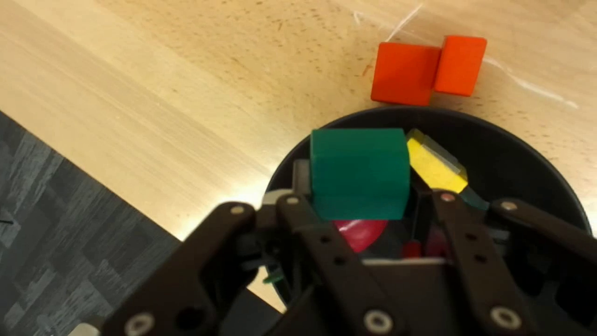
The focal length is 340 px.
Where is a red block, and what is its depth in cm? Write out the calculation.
Location: (407, 61)
Edges: (401, 103), (410, 44)
Size in the image = √((410 − 401)² + (103 − 44)²) = 60 px
Physical size ≈ 3.2 cm
Distance from the camera = focal length × physical size ÷ size in the image = 340 × 3.2 ÷ 60 = 18.1 cm
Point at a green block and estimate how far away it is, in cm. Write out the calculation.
Location: (359, 155)
Edges: (311, 174), (409, 173)
Size in the image = √((409 − 311)² + (174 − 173)²) = 98 px
Physical size ≈ 4.2 cm
Distance from the camera = focal length × physical size ÷ size in the image = 340 × 4.2 ÷ 98 = 14.6 cm
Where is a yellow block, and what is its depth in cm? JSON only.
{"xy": [442, 173], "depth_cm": 19.1}
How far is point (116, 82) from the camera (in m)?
0.307
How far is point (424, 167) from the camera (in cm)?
19.3
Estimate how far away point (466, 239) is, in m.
0.095
